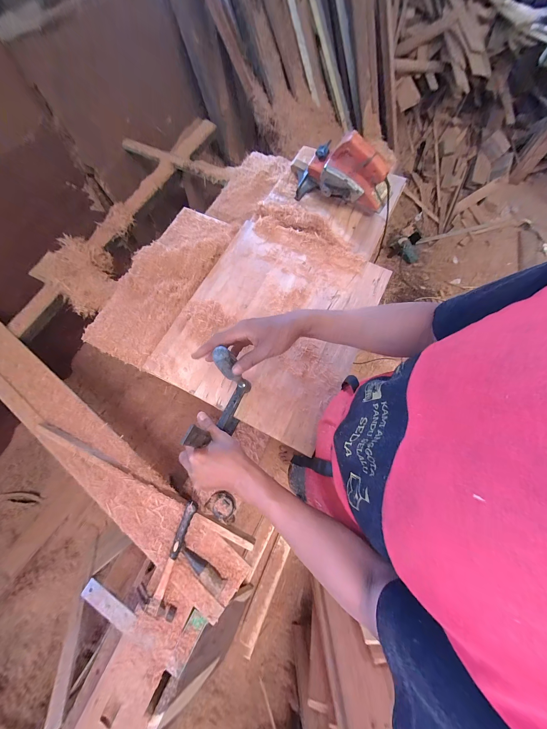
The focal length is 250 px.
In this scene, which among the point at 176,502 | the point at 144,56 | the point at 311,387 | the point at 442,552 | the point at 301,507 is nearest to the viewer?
the point at 442,552

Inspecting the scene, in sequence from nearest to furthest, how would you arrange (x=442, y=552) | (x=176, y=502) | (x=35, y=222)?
1. (x=442, y=552)
2. (x=176, y=502)
3. (x=35, y=222)

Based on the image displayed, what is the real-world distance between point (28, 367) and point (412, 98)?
2.918 m

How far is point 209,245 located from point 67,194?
0.894 metres

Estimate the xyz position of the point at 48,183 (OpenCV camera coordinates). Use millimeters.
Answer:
(-914, -737, 999)

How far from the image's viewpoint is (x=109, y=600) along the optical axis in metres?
0.634

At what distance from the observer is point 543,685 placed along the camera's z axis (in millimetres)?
121

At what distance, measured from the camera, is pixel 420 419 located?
22.7 centimetres

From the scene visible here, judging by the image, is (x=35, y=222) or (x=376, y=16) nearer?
(x=35, y=222)

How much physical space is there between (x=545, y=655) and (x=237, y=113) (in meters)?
2.175

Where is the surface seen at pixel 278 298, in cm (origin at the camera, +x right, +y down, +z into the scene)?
(1.3, -16.8, 62.7)

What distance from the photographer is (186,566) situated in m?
0.619

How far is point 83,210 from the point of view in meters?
1.136

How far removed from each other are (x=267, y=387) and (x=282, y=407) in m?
0.057

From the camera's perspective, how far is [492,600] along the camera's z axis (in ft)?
0.462

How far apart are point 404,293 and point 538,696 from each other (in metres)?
1.996

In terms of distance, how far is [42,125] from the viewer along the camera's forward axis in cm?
92.9

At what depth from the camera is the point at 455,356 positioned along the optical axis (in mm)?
218

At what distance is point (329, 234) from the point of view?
0.784 m

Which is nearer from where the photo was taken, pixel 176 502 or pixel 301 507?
pixel 301 507

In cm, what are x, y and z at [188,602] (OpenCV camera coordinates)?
(-21.3, 59.5, 61.3)

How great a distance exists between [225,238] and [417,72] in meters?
2.354

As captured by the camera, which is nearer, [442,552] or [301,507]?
[442,552]
